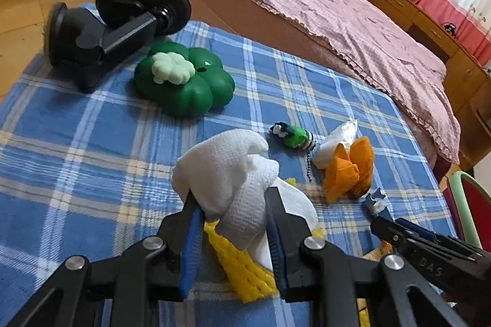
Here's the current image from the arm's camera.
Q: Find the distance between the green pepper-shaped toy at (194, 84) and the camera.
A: approx. 0.222 meters
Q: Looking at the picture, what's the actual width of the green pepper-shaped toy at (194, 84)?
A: approx. 0.084 meters
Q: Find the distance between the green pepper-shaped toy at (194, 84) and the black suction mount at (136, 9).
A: approx. 0.119 meters
